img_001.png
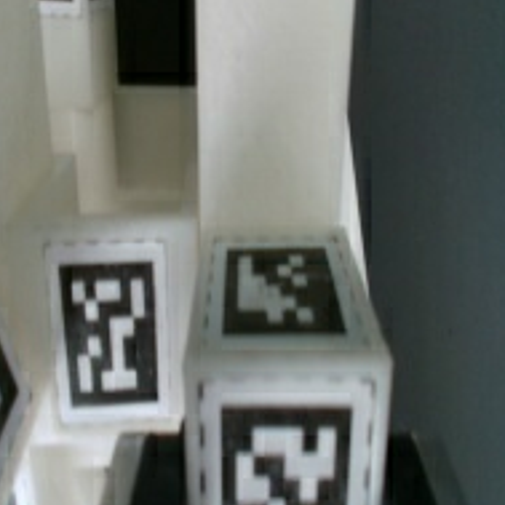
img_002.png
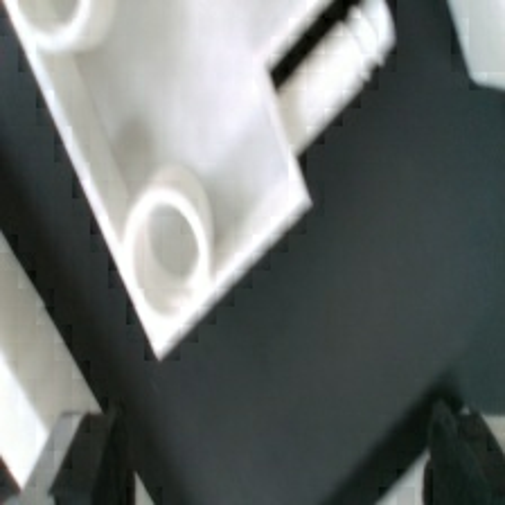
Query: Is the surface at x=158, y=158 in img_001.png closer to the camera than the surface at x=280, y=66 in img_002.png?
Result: no
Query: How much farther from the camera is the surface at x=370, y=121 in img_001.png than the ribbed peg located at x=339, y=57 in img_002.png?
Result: 5.5 centimeters
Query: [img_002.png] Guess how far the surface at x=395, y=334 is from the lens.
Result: approx. 17.9 centimeters
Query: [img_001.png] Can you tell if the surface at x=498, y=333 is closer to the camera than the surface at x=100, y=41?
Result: no
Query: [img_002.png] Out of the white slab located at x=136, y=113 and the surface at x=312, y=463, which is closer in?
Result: the white slab located at x=136, y=113
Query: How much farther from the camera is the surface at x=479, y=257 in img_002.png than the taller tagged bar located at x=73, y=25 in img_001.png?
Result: 2.8 centimeters
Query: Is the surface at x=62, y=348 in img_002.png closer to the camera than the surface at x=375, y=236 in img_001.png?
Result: yes
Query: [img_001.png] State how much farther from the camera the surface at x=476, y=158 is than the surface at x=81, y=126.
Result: approx. 4.8 centimeters
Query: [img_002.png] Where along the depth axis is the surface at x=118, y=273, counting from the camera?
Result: approx. 16.7 centimeters
